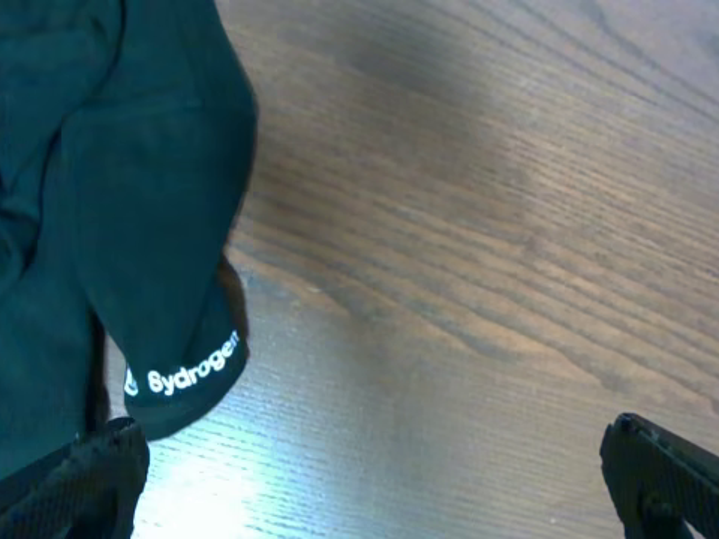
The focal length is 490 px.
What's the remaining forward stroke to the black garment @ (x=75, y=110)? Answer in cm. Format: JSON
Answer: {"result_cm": 18.1}
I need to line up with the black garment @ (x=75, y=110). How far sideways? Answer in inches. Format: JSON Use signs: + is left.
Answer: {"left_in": 5.9}
